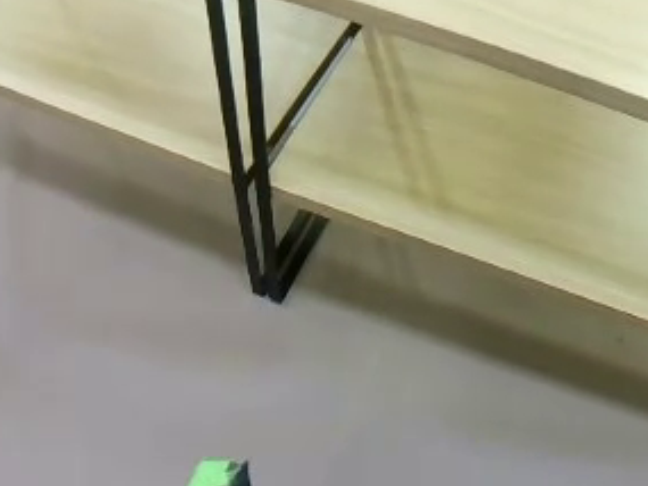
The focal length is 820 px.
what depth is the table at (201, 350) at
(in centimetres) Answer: 66.7
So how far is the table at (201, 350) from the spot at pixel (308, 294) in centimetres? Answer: 10.2
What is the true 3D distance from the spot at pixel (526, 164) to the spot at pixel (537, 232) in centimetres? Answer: 5.9
